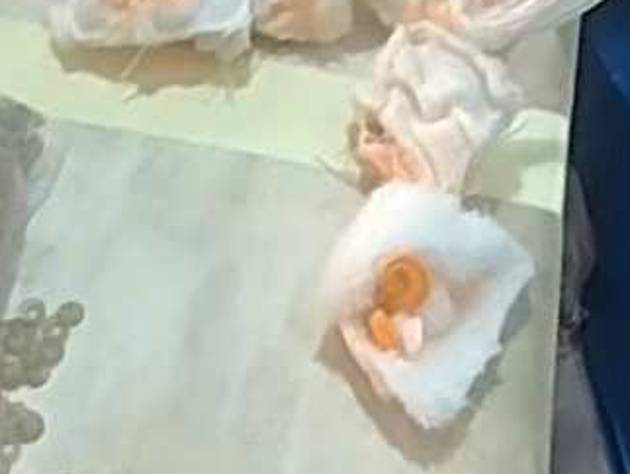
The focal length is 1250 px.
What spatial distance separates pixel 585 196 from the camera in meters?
1.137

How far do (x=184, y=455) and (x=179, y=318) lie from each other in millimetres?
46

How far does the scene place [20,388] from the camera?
378 millimetres

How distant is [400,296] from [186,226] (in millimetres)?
80

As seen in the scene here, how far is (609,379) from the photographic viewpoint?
113.2 centimetres

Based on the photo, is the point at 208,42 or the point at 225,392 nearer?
the point at 225,392

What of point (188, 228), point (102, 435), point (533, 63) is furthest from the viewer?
point (533, 63)

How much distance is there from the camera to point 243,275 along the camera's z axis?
0.400 metres

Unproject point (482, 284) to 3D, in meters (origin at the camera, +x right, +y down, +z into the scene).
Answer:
(0.050, 0.014, 0.381)

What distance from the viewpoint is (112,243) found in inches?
16.04

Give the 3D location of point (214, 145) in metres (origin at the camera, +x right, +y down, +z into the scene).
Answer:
(-0.035, -0.032, 0.436)

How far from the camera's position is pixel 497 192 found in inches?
16.74

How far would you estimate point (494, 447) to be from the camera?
371 mm

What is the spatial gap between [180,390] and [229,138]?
103mm

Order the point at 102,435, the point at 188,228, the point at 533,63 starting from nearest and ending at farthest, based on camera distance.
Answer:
the point at 102,435, the point at 188,228, the point at 533,63

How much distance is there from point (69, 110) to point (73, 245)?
0.191ft

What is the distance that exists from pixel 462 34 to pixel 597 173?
0.736m

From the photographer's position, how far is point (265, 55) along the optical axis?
17.90 inches

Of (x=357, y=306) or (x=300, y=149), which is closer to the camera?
(x=357, y=306)

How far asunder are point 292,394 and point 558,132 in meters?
0.138

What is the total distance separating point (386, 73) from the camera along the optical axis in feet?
1.348

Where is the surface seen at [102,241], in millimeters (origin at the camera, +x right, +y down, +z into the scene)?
(-70, 2, 408)
